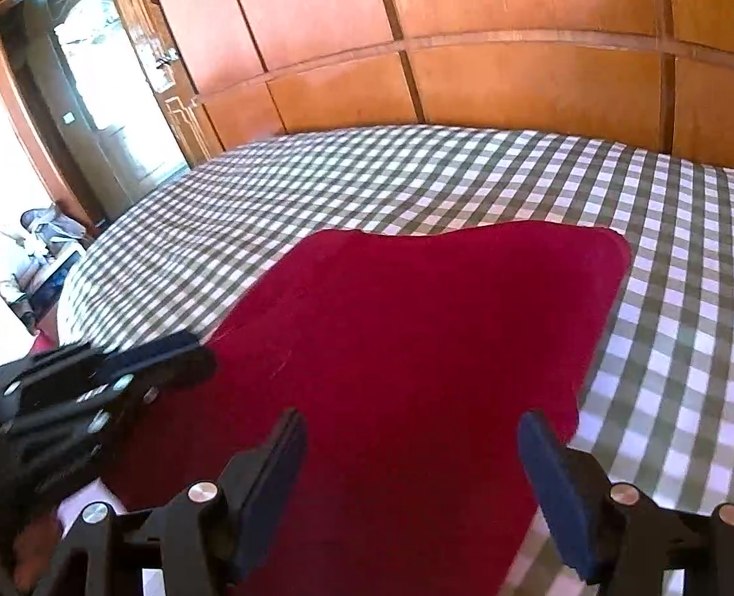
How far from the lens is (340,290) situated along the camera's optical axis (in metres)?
0.257

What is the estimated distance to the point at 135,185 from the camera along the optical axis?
2807 mm

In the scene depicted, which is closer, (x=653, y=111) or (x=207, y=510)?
(x=207, y=510)

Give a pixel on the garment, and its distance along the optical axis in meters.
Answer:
(411, 337), 0.218 meters

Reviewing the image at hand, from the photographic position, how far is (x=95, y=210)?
2.741 metres

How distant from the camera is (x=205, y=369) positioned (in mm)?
191

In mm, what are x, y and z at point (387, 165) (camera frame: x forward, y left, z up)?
(497, -25, 171)

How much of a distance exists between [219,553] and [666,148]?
0.569 m

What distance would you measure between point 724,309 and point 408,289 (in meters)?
0.224

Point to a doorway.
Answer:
[89, 98]

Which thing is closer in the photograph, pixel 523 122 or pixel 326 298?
pixel 326 298

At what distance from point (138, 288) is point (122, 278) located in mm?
78

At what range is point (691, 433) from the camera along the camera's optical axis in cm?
15.2

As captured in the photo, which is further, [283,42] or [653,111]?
[283,42]

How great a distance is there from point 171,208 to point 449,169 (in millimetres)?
532

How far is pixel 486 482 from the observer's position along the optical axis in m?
0.154

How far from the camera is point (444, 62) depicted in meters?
0.522

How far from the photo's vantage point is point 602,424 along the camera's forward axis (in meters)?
0.179

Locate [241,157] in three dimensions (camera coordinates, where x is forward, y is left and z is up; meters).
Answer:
(0.751, 0.258, 0.286)
